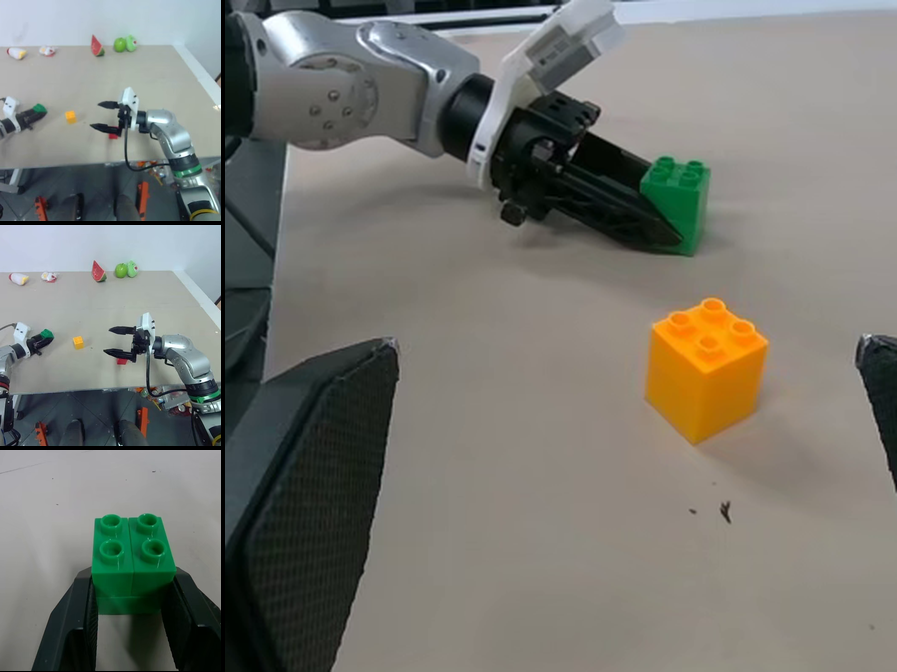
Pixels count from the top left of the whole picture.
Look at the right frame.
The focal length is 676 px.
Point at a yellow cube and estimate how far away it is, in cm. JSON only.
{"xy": [706, 369], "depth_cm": 22.5}
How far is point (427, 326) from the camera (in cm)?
30.2
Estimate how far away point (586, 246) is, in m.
0.357
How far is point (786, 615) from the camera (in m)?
0.191
